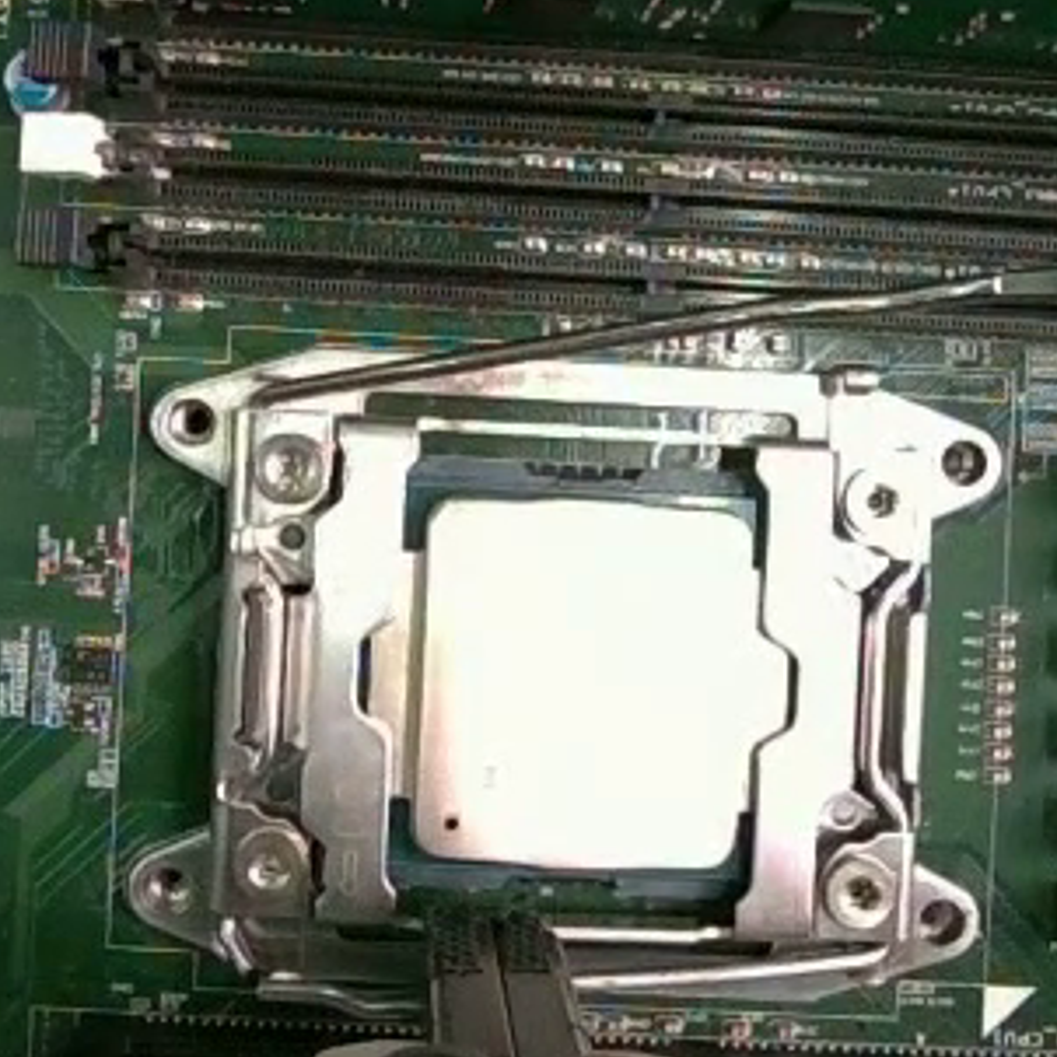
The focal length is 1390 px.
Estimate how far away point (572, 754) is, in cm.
16.1
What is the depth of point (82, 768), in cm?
16.8
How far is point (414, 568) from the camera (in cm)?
16.3
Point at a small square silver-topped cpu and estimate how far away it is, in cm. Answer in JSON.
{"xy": [600, 670], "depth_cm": 16.2}
